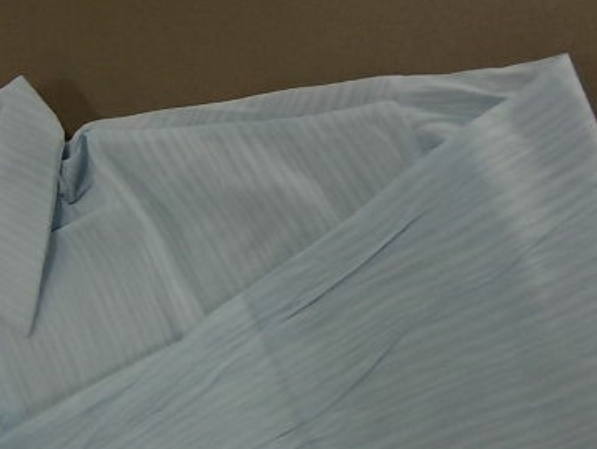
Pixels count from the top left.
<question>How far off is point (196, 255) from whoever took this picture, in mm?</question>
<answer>It's about 327mm away.</answer>
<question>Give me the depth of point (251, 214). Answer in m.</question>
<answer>The camera is 0.32m from point (251, 214).</answer>
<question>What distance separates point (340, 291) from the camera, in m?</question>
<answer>Estimated at 0.30m.</answer>
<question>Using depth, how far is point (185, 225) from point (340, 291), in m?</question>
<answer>I get 0.08m.</answer>
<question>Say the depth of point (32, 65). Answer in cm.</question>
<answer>About 36cm from the camera.</answer>
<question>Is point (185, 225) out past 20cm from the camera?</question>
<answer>Yep</answer>
